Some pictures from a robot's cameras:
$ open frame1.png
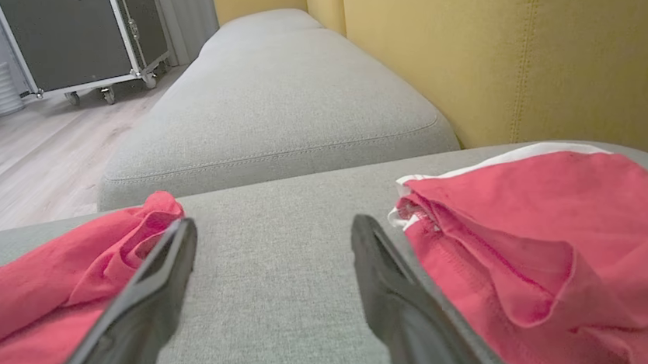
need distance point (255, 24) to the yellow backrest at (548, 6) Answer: 165.8cm
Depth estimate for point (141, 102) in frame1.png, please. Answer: 229.1cm
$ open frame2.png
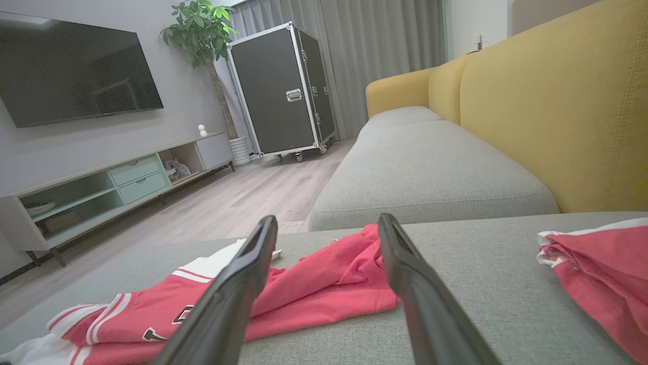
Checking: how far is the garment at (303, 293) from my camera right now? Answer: 26.7cm
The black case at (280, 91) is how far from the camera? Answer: 248.2cm
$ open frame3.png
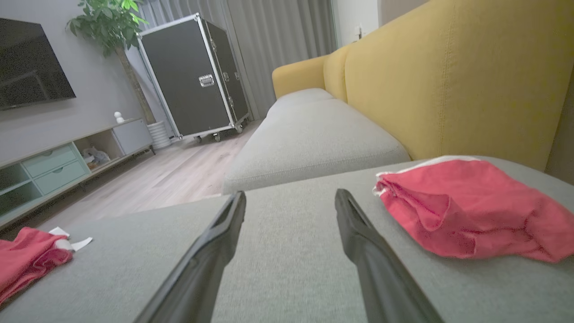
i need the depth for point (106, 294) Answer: 25.9cm
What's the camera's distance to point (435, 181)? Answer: 27.1cm
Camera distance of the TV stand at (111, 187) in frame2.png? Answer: 180.6cm
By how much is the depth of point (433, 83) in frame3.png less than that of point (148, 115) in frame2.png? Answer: 189.6cm
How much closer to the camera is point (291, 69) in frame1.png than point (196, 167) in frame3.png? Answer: 115.0cm
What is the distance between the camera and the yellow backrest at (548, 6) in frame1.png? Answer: 45.7cm
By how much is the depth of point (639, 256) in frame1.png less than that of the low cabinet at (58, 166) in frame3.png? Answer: 154.5cm
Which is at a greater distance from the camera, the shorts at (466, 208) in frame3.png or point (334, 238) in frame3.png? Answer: Point (334, 238) in frame3.png
